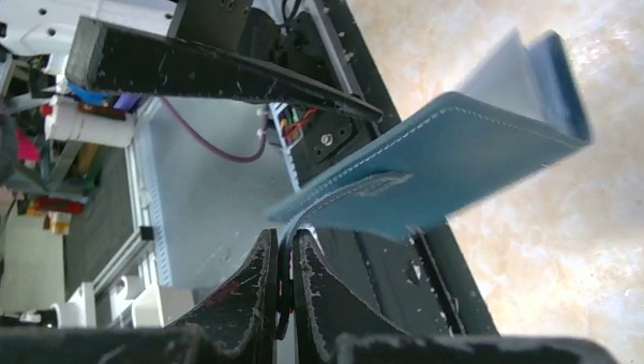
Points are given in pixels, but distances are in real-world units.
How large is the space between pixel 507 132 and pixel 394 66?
338 millimetres

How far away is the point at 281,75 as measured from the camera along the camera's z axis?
178 millimetres

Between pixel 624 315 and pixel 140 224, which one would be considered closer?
pixel 624 315

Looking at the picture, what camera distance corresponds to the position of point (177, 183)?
2.648 feet

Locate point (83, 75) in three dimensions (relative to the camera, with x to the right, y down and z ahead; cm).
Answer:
(-7.1, -3.1, 13.3)

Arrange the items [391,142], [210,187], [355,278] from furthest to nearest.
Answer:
[210,187] → [355,278] → [391,142]

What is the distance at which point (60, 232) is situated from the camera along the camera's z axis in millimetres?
4095

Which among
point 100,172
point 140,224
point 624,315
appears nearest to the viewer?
point 624,315

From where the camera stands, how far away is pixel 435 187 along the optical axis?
0.594ft

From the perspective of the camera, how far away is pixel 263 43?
1.523ft

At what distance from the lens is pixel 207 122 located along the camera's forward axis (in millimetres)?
755

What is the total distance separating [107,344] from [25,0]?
1.536 ft

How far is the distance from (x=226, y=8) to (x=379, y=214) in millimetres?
111

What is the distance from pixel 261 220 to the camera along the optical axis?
24.21 inches

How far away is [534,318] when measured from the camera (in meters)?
0.358

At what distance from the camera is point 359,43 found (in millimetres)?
530

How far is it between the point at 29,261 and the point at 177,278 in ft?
16.340

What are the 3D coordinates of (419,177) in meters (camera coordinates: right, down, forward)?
(0.035, -0.002, 0.171)

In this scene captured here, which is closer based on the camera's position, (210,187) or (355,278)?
(355,278)

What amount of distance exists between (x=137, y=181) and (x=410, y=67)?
66.7cm

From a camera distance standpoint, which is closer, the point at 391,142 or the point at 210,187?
the point at 391,142

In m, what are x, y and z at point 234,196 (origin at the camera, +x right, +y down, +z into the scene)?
(-0.128, 0.021, 0.668)

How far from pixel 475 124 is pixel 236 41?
0.405 feet
